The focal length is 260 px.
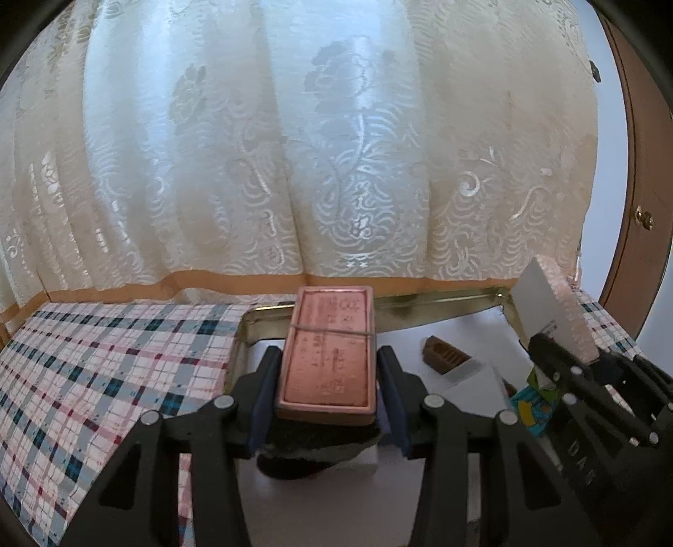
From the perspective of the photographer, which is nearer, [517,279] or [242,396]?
[242,396]

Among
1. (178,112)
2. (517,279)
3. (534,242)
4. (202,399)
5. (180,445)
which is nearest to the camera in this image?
(180,445)

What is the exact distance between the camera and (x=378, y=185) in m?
0.24

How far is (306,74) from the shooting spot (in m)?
0.19

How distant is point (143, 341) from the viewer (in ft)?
0.80

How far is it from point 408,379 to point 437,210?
0.776 ft

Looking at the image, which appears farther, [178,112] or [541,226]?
[541,226]

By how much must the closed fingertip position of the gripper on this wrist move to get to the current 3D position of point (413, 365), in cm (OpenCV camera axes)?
(7.7, 3.6, 8.8)

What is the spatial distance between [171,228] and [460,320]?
374 millimetres

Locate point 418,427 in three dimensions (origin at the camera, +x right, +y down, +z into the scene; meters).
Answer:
(0.028, 0.044, 0.069)

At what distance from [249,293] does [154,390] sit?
17.3cm

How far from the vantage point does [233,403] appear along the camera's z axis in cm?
7.5

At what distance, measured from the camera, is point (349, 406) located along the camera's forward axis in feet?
0.31

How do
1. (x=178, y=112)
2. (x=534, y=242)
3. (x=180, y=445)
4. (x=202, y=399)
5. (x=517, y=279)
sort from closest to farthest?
(x=180, y=445)
(x=202, y=399)
(x=178, y=112)
(x=534, y=242)
(x=517, y=279)

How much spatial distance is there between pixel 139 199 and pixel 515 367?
18.69 inches

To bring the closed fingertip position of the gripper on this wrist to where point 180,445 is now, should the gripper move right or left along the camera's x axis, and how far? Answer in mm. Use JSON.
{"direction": "left", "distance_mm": 47}

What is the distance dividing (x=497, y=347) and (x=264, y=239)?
0.28 m

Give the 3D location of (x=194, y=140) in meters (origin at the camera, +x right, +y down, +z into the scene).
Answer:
(-0.148, -0.162, 0.220)

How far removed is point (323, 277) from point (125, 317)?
11.57 inches

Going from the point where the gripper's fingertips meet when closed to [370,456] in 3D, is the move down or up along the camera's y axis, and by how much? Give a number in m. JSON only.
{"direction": "down", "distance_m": 0.065}

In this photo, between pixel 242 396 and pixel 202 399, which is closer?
pixel 242 396

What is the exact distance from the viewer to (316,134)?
0.727 ft

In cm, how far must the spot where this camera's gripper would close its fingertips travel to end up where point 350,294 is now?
3.4

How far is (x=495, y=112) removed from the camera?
0.619 feet

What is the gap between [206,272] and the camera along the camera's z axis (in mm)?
319

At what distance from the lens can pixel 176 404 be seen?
18.1 cm

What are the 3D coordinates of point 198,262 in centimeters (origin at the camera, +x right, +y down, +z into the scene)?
(-17.5, -3.5, 31.3)
